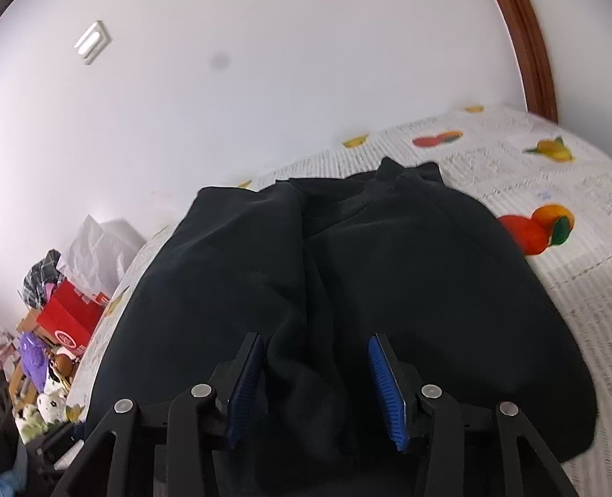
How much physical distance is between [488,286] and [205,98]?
20.95 inches

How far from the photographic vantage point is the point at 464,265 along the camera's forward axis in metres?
0.146

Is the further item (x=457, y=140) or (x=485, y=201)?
(x=457, y=140)

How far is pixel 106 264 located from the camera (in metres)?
0.565

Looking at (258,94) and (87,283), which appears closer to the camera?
(258,94)

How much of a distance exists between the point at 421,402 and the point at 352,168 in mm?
351

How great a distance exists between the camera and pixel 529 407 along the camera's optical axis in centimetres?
7.6

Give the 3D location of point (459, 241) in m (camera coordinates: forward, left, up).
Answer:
(0.160, -0.101, 0.006)

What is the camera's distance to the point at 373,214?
20.5cm

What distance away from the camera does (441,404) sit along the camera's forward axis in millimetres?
63

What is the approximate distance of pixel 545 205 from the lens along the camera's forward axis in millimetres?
170

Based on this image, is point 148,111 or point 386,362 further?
point 148,111

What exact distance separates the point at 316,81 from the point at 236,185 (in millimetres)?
267

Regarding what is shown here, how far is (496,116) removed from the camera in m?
0.338

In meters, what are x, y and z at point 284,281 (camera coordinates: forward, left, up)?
(0.161, 0.013, -0.019)

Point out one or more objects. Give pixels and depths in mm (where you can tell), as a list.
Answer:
- garment (421,278): 151 mm
- red box (73,314)

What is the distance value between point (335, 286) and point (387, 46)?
0.449 m

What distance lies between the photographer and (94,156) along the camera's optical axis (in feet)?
1.631
